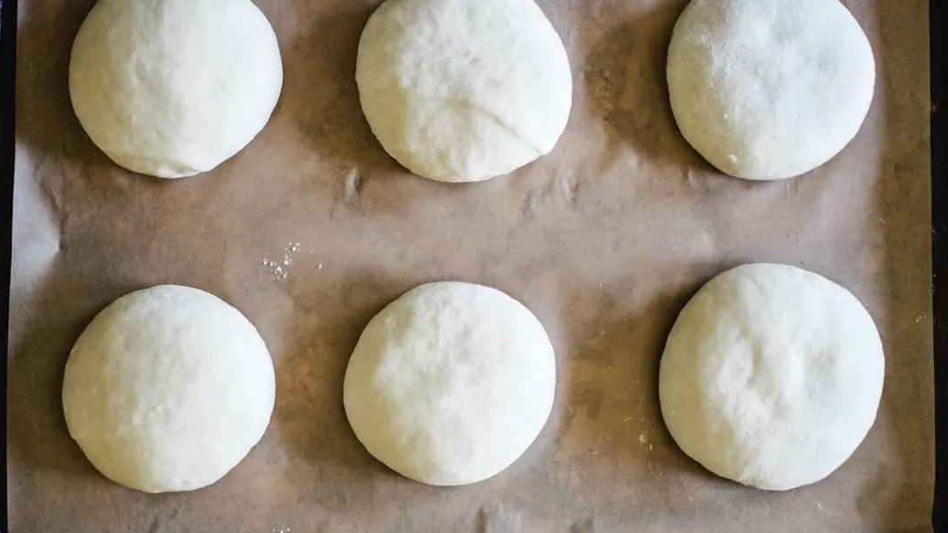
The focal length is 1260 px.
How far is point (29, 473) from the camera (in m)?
0.528
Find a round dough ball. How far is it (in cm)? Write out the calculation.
Location: (770, 376)
Endpoints: (705, 465), (840, 287)
Size in pixels = √((840 - 705)² + (465 - 287)²) = 223 px
True size ≈ 9.3 cm
Depth = focal length × true size / size in pixels = 1260 × 9.3 / 223 = 52.5 cm
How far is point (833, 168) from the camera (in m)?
0.545
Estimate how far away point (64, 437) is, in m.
0.532
